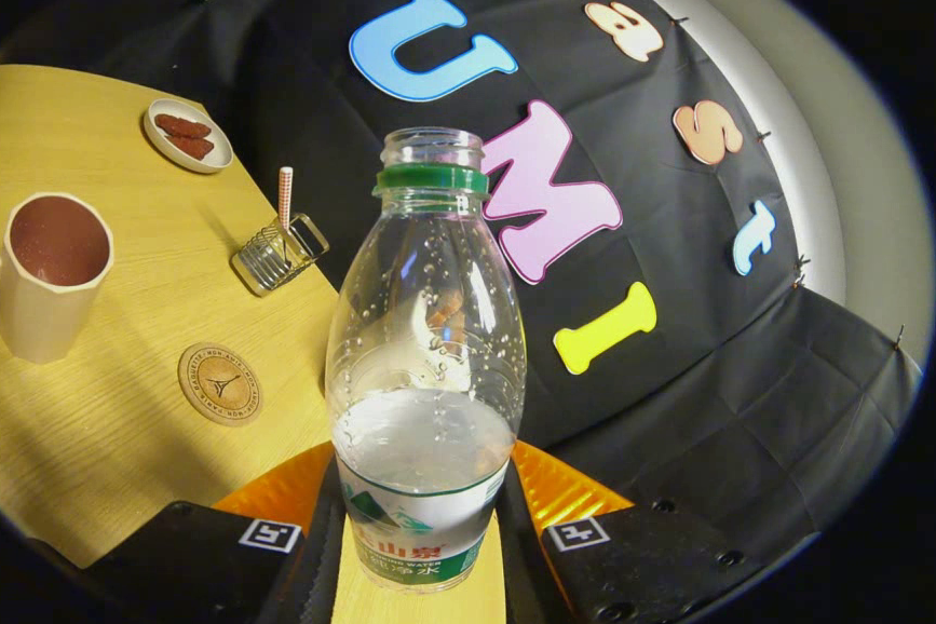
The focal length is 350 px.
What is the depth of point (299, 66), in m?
0.577
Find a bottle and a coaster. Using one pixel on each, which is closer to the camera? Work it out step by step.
Bottle: pixel (425, 356), depth ≈ 8.7 cm
Coaster: pixel (220, 384), depth ≈ 27.6 cm
Compare the depths: 8.7 < 27.6
Closer: bottle
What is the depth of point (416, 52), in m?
0.565
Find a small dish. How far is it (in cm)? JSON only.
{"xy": [187, 135], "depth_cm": 47.2}
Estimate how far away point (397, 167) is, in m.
0.092
